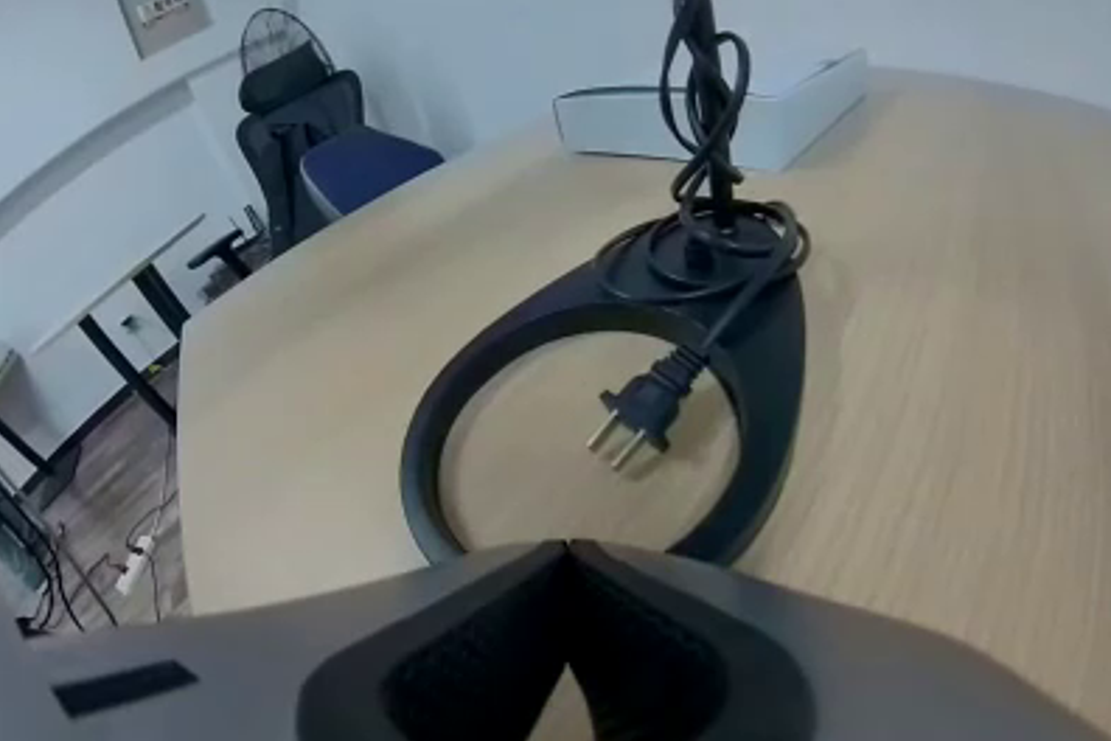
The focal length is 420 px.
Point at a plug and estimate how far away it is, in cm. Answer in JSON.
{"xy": [646, 405], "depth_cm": 14.1}
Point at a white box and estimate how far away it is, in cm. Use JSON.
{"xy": [784, 116], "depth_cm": 27.2}
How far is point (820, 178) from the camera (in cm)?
27.7
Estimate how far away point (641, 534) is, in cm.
12.6
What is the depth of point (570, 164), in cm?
42.2
